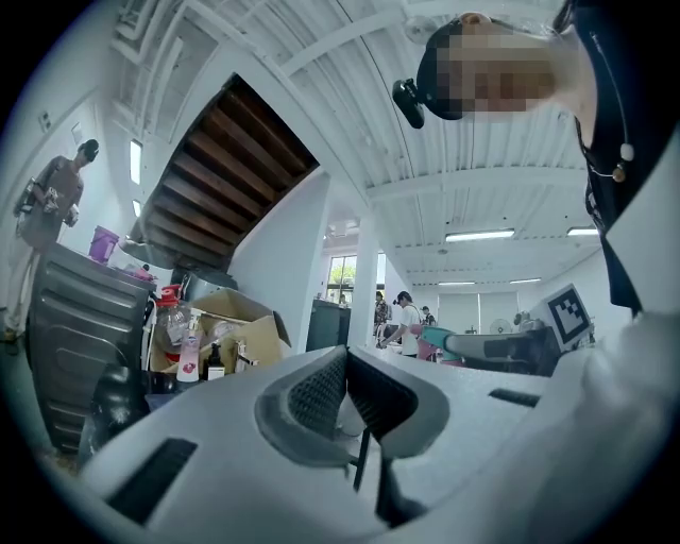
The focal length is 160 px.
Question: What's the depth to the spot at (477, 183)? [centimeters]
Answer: approximately 137.9 centimeters

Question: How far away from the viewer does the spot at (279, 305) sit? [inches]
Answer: approximately 53.7 inches

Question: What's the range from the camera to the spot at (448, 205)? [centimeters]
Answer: approximately 206.7 centimeters

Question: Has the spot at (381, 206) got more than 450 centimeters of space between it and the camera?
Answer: no

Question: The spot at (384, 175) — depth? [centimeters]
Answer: approximately 182.7 centimeters

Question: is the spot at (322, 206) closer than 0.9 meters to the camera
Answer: no

